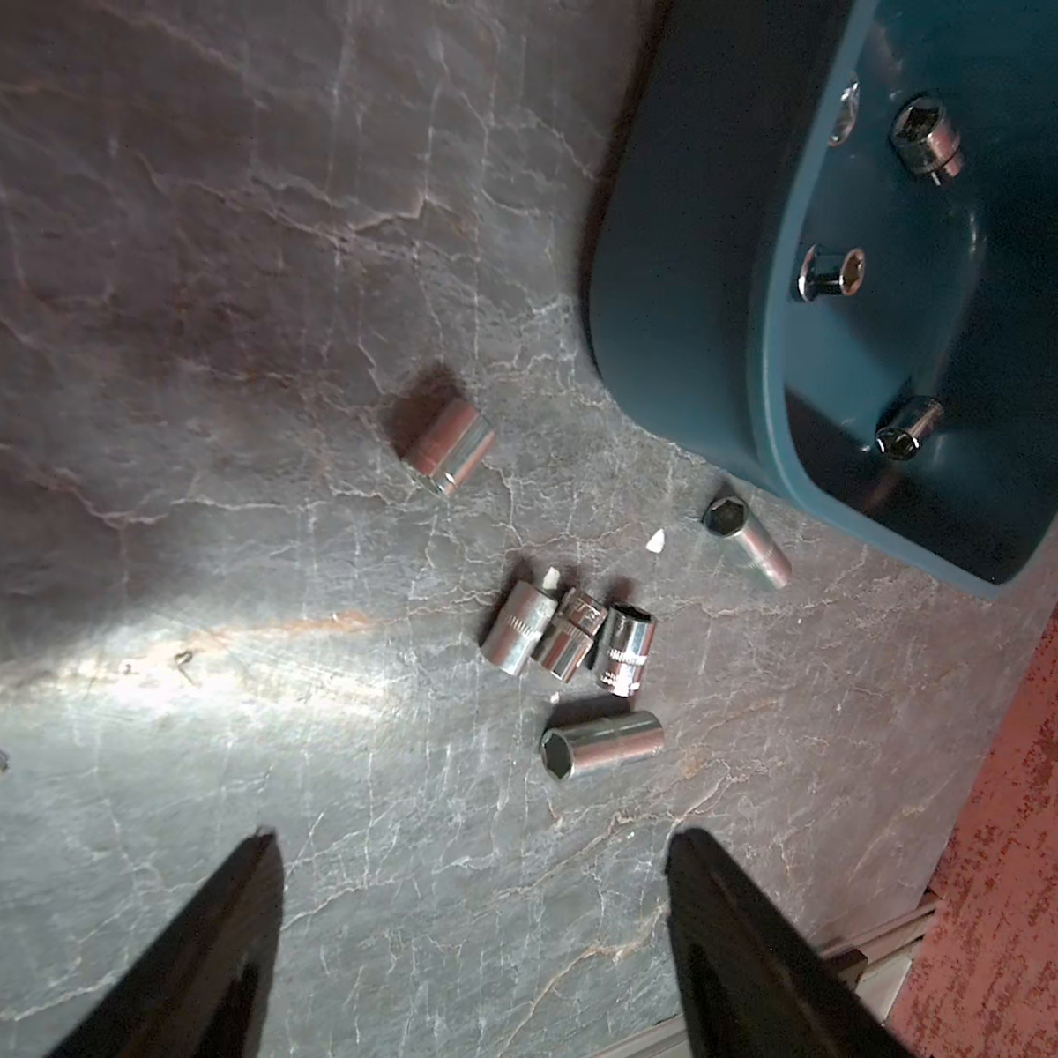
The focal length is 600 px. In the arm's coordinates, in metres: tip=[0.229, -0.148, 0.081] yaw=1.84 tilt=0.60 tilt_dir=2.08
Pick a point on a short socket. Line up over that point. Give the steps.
Short socket: at (631, 626)
Going straight down, the gripper lands at: (319, 654)
Offset right in the image ≈ 0.100 m
Offset up in the image ≈ -0.015 m (measured parallel to the ground, though from here the point appears above the landing spot)
Image right, in the arm's axes = (cos(yaw), sin(yaw)) = (cos(1.84), sin(1.84)) = (-0.266, 0.964)
Image up, in the arm's axes = (-sin(yaw), cos(yaw)) = (-0.964, -0.266)
Move = offset right * image right + offset up * image up = 0.100 * (-0.266, 0.964) + (-0.015) * (-0.964, -0.266) = (-0.012, 0.100) m
Target = tip + move = (0.229, -0.148) + (-0.012, 0.100) = (0.217, -0.048) m
Length of the move = sqrt((-0.012)^2 + 0.100^2) = 0.101 m
Lined up to begin with (within 0.02 m)? 0.101 >= 0.02, so no
